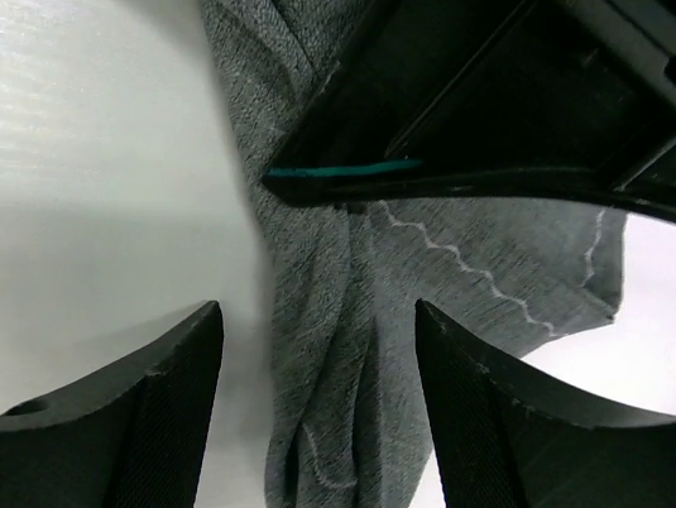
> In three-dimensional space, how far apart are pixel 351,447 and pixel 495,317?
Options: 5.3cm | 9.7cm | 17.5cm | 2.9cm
9.7cm
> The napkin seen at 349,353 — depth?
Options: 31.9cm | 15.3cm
15.3cm
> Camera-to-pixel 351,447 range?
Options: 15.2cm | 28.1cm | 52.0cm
15.2cm
